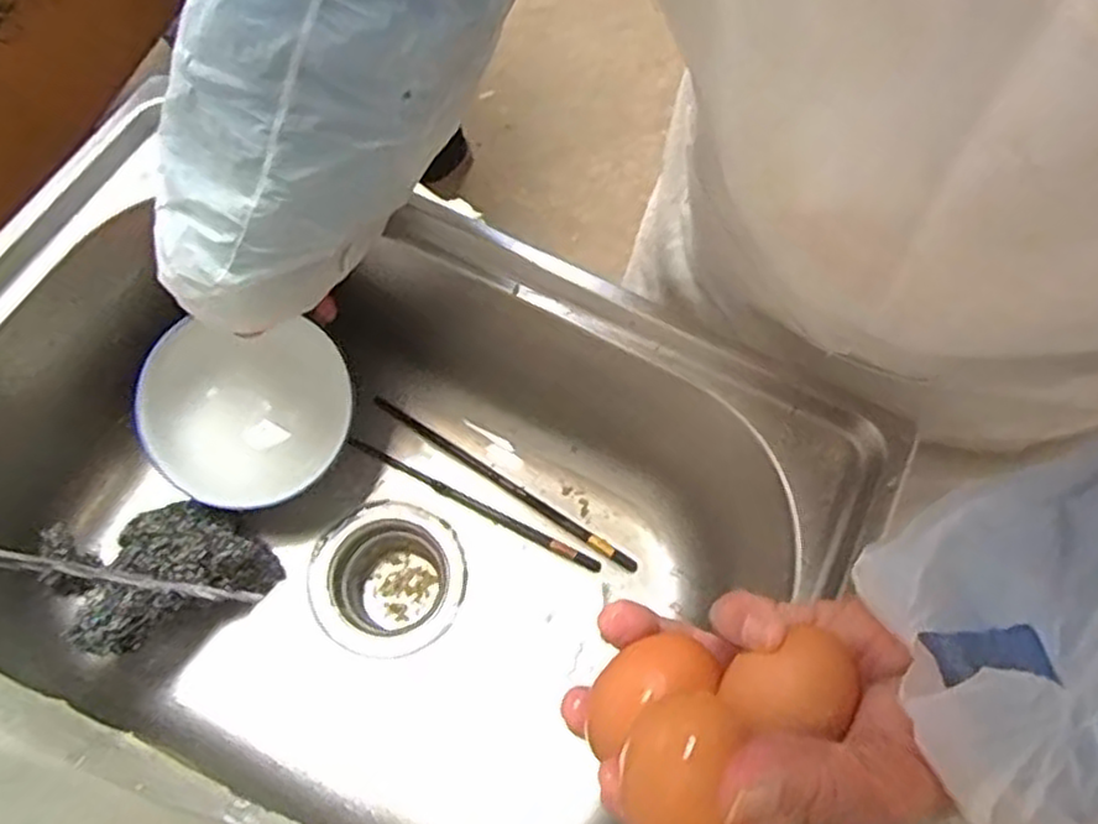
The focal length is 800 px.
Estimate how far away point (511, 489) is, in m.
0.605
